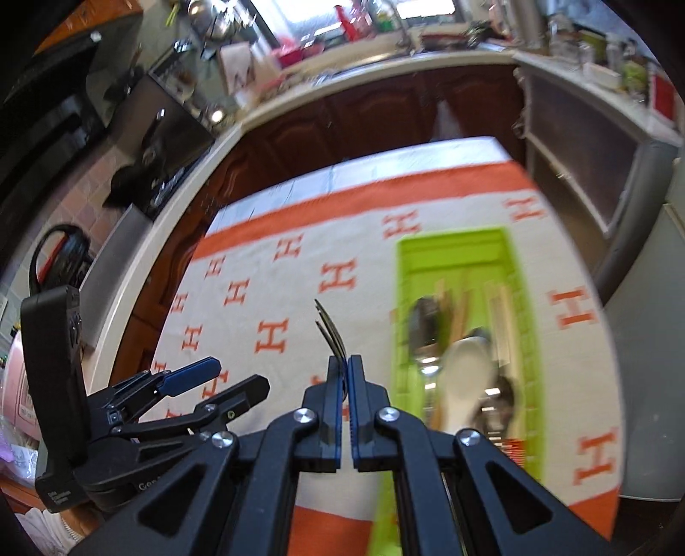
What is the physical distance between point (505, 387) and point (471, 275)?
0.13 meters

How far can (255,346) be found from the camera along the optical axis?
1.047 ft

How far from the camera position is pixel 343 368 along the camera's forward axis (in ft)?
0.37

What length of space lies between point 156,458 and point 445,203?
392mm

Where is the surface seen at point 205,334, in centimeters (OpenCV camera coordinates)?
(-21.7, 6.2, 37.0)

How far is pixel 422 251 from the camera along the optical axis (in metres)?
0.26

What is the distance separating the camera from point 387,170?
42.1cm

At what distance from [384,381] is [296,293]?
16.6 cm

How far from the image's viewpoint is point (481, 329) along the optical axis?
0.21 metres

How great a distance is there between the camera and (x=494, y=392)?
173 mm

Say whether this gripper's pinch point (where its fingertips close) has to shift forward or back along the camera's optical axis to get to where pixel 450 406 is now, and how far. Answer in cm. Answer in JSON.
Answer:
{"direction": "forward", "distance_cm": 4.9}

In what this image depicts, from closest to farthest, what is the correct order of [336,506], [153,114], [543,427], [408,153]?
[543,427] < [336,506] < [408,153] < [153,114]

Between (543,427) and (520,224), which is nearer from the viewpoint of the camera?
(543,427)

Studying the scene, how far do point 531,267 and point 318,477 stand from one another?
1.010 feet

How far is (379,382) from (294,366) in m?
0.10

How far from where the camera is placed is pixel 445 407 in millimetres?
181

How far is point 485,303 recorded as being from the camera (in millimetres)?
234

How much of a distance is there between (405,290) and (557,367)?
170mm

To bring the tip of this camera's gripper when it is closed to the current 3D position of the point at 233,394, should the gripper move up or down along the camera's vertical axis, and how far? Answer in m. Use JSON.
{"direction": "down", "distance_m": 0.030}

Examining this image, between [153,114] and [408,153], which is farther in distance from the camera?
[153,114]

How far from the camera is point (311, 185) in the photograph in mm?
486

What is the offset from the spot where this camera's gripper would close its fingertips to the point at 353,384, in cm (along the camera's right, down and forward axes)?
(0.3, 0.0, -2.7)

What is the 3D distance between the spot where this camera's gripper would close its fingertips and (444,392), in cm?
10.2

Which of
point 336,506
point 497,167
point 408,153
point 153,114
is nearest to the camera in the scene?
point 336,506

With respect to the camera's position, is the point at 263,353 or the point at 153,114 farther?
the point at 153,114

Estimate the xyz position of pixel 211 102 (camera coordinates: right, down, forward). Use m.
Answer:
(-0.594, -0.867, 0.830)

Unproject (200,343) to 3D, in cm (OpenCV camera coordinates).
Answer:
(-22.6, 7.7, 36.5)
